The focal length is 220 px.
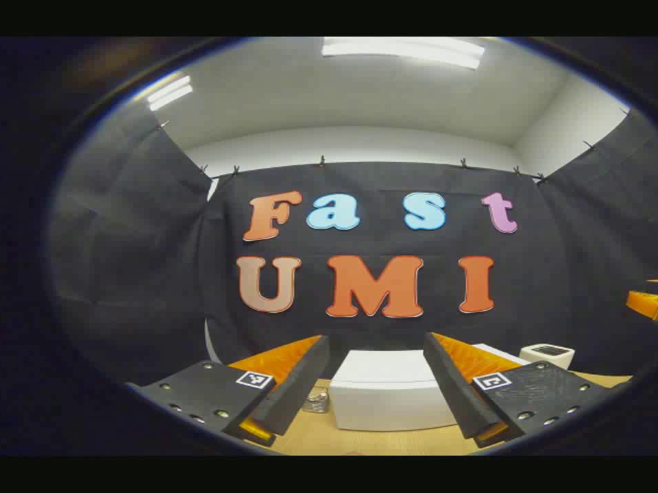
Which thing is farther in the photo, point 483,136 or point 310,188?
point 483,136

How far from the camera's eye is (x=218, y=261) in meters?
1.096

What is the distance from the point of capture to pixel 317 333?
0.826 meters

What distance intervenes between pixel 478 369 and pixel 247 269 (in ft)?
3.292

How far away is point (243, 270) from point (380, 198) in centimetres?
77.5

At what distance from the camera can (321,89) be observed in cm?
169.5

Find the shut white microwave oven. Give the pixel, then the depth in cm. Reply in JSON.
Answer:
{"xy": [385, 394], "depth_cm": 34.3}

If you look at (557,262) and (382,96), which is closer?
(557,262)

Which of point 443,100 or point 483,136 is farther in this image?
point 483,136

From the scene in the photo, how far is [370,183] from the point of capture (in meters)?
1.123

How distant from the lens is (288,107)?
76.94 inches

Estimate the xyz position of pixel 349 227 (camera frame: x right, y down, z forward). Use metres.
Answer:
(0.095, -0.100, 1.011)

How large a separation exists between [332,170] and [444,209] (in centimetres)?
70.2

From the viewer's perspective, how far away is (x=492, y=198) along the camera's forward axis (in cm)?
96.3

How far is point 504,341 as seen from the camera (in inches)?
25.86

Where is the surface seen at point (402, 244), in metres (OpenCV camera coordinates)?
(0.318, -0.009, 0.912)

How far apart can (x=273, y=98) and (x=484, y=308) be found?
270.9 cm

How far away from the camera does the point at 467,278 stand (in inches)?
31.15
